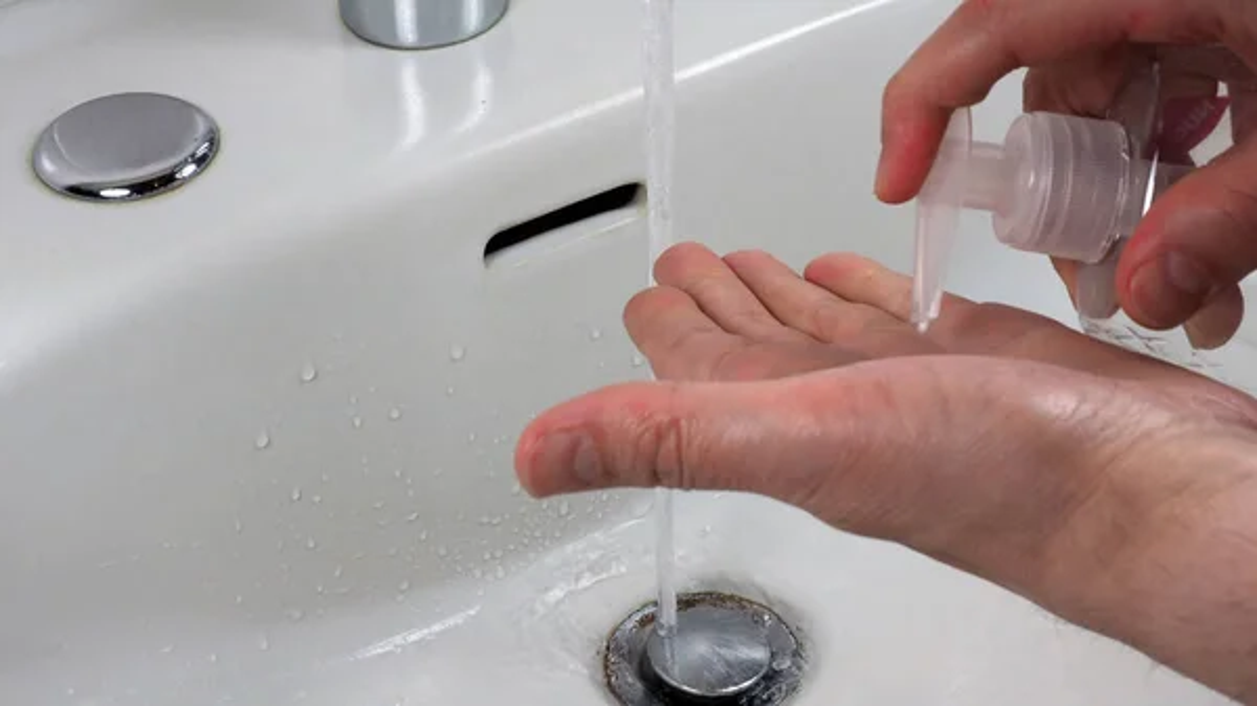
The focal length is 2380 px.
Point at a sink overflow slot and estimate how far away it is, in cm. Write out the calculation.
Position in the image: (564, 218)
Edge pixels: (484, 248), (644, 187)
Size in the image = sqrt((644 - 484)**2 + (248 - 187)**2) = 171 px
Physical size ~ 4.1 cm
Distance = focal length * physical size / size in the image = 2380 * 4.1 / 171 = 57.1 cm
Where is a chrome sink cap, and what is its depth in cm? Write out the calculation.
Position in the image: (126, 147)
Edge pixels: (32, 160), (218, 135)
Size in the image = sqrt((218 - 32)**2 + (160 - 135)**2) = 188 px
Physical size ~ 4.3 cm
Distance = focal length * physical size / size in the image = 2380 * 4.3 / 188 = 54.4 cm
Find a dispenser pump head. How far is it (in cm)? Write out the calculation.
Position in the image: (939, 218)
Edge pixels: (918, 329), (962, 109)
Size in the image = sqrt((962 - 918)**2 + (329 - 109)**2) = 224 px
Physical size ~ 4.3 cm
Distance = focal length * physical size / size in the image = 2380 * 4.3 / 224 = 45.7 cm
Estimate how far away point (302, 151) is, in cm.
54.9
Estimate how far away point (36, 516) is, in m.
0.52
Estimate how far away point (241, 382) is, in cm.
54.1
